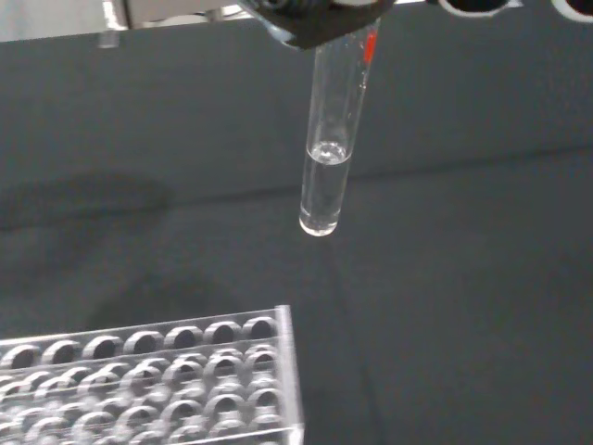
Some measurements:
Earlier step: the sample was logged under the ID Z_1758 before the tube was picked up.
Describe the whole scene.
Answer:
A tube partly filled with clear liquid hangs from a dark gripper at the top of the view, with a red mark near its upper end. A transparent rack with rows of round holes sits at the lower left. The background is a dark grey surface with faint creases and shadows.
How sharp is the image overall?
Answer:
Somewhat soft and slightly blurry.
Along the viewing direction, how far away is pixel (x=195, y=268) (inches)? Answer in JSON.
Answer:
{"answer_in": 18.8}
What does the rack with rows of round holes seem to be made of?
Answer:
It seems to be made of clear plastic.
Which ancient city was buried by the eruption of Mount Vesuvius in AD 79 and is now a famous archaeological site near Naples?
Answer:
The city was Pompeii.
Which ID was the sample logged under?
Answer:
Z_1758
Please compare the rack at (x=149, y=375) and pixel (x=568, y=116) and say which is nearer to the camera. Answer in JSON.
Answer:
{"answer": "rack at (x=149, y=375)"}
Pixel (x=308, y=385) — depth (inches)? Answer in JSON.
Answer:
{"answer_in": 16.1}
